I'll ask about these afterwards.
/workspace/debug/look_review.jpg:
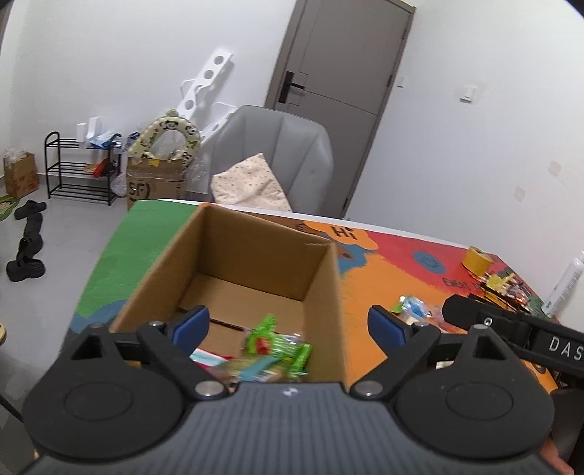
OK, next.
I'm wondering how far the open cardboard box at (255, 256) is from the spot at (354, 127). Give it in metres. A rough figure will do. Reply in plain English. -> The distance separating the spot at (354, 127) and the open cardboard box at (255, 256) is roughly 1.92 meters.
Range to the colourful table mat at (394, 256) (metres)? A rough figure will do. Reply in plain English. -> Along the camera's viewing axis, the colourful table mat at (394, 256) is 0.56 meters out.
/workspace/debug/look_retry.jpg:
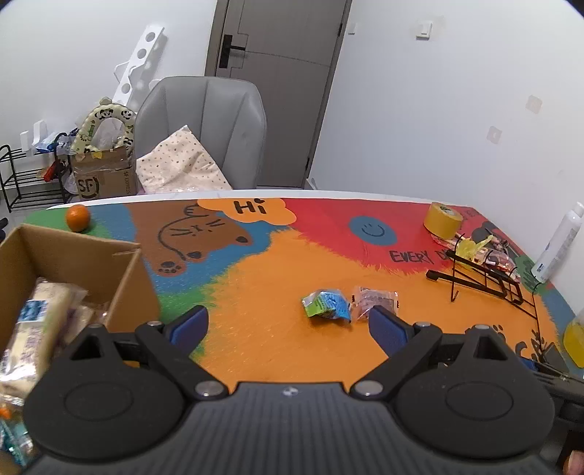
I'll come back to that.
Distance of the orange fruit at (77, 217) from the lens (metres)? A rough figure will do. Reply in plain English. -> Looking through the camera, the orange fruit at (77, 217) is about 0.31 meters away.
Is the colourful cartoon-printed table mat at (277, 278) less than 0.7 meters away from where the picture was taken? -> yes
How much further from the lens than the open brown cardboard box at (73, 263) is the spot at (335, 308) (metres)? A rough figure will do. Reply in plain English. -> The offset in depth of the spot at (335, 308) relative to the open brown cardboard box at (73, 263) is 0.09 meters.
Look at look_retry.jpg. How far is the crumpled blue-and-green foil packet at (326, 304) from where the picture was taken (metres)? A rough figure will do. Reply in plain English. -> In camera coordinates, the crumpled blue-and-green foil packet at (326, 304) has a depth of 0.29 meters.
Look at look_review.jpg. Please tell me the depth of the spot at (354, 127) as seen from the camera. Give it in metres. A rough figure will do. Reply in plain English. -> Seen from the camera, the spot at (354, 127) lies at a depth of 1.93 meters.
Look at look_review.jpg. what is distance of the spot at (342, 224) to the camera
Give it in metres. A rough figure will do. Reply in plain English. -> The camera is separated from the spot at (342, 224) by 0.63 meters.
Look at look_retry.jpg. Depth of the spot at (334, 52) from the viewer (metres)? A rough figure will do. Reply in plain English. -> The picture puts the spot at (334, 52) at a depth of 1.57 meters.
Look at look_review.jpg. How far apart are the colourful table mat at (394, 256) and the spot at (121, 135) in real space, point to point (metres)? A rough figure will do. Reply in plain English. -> The distance separating the colourful table mat at (394, 256) and the spot at (121, 135) is roughly 1.96 meters.
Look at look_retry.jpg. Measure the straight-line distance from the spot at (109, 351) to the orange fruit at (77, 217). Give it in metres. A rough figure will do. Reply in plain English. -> The spot at (109, 351) and the orange fruit at (77, 217) sit about 0.36 meters from each other.
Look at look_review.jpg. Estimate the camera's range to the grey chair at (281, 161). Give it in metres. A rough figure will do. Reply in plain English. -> The camera's distance to the grey chair at (281, 161) comes out to 1.09 meters.
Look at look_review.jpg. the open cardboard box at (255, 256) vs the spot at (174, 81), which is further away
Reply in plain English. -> In terms of distance to the camera, between the open cardboard box at (255, 256) and the spot at (174, 81) the larger belongs to the spot at (174, 81).
